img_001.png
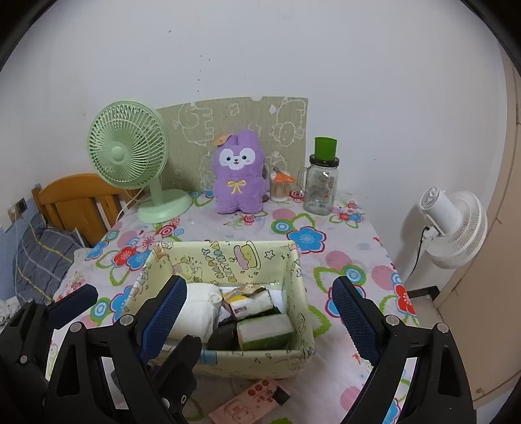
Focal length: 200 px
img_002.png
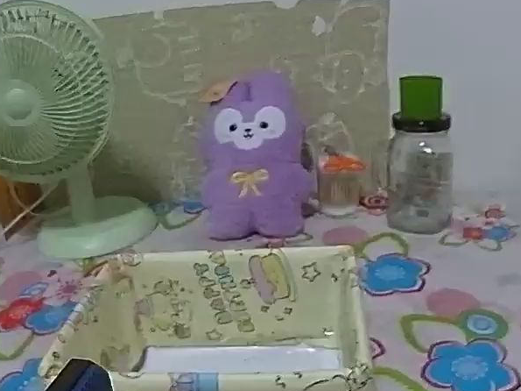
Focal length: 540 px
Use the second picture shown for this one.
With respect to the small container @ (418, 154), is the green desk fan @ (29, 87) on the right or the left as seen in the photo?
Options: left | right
left
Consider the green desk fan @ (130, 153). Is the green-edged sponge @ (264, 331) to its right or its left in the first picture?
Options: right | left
right
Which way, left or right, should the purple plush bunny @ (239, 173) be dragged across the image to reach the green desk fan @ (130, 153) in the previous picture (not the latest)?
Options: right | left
left
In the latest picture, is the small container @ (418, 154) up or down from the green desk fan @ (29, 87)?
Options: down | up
down
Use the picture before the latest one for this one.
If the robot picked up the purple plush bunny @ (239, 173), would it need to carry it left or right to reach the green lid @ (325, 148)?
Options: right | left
right
